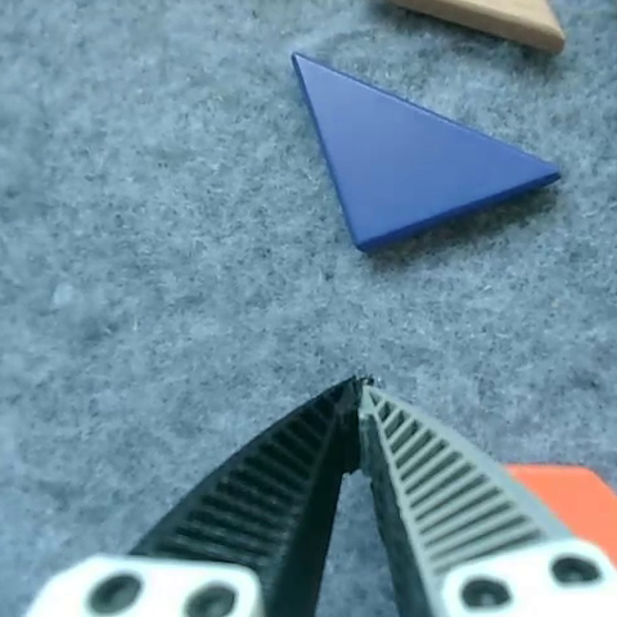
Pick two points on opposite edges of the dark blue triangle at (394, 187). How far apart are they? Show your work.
Real size ≈ 3.3 cm
Endpoints: (367, 251), (428, 110)
Apparent size = √((428 - 367)² + (251 - 110)²) = 154 px
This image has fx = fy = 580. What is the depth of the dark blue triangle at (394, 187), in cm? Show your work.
Distance = focal length × real size / apparent size = 580 × 3.3 / 154 = 12.4 cm
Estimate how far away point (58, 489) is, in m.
0.140
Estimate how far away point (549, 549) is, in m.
0.077
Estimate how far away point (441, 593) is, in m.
0.071
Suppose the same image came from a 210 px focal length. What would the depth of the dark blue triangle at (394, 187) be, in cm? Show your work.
Distance = focal length × real size / apparent size = 210 × 3.3 / 154 = 4.5 cm
